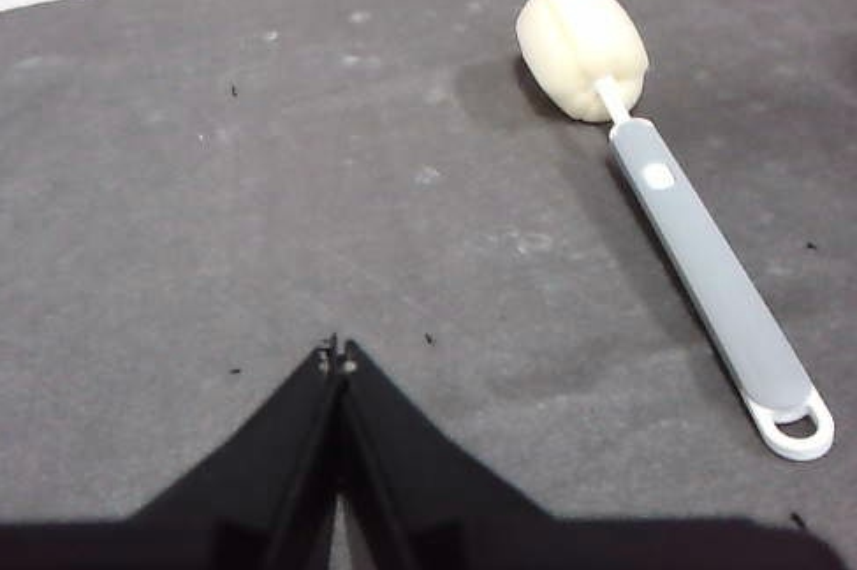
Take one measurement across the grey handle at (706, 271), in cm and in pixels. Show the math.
Physical span: about 2.0 cm
Edges: (684, 284), (734, 255)
Span in the image = sqrt((734 - 684)^2 + (284 - 255)^2) = 58 px
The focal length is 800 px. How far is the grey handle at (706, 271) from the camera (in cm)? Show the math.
Distance = focal length * physical span / span in the image = 800 * 2.0 / 58 = 27.6 cm
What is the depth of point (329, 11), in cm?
57.8
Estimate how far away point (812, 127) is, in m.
0.36
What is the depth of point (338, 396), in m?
0.11
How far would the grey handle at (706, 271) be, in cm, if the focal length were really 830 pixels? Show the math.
Distance = focal length * physical span / span in the image = 830 * 2.0 / 58 = 28.6 cm
